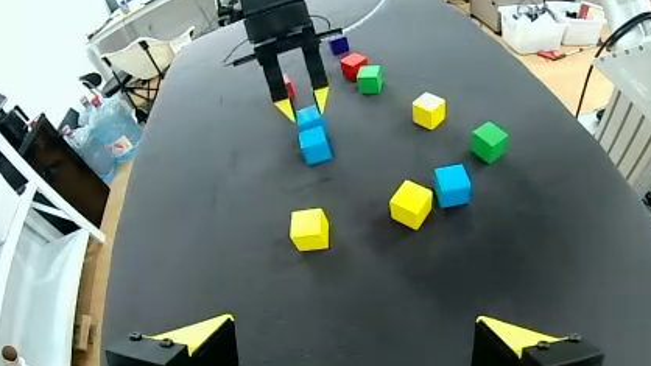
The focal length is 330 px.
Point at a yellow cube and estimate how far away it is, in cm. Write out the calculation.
Position in the image: (411, 198)
Edge pixels: (401, 223), (420, 185)
Size in the image = sqrt((420 - 401)^2 + (223 - 185)^2) = 42 px
Real size ≈ 4.0 cm
Depth = focal length * real size / size in the image = 330 * 4.0 / 42 = 31.4 cm
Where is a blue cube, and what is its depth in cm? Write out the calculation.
Position in the image: (453, 187)
Edge pixels: (450, 165), (455, 206)
Size in the image = sqrt((455 - 450)^2 + (206 - 165)^2) = 41 px
Real size ≈ 4.0 cm
Depth = focal length * real size / size in the image = 330 * 4.0 / 41 = 32.2 cm
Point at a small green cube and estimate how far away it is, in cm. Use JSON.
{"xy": [371, 77], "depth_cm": 43.5}
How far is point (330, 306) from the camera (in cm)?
29.0
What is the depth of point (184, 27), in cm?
267.7
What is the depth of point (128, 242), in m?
0.38
